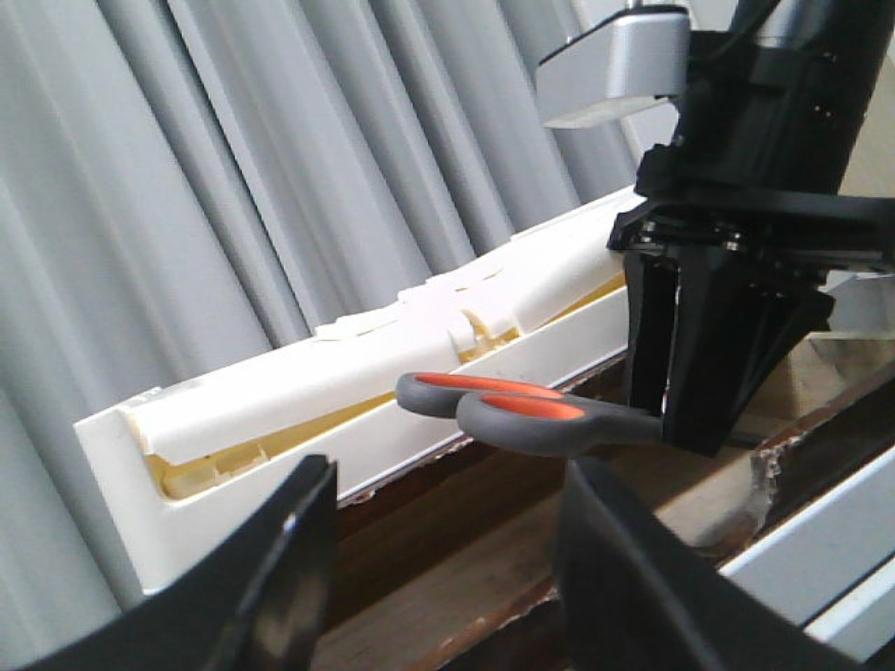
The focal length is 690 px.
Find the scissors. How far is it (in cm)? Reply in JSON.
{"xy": [523, 418], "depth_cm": 20.8}
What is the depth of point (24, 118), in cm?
74.7
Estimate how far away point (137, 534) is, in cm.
26.1
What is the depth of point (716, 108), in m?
0.258
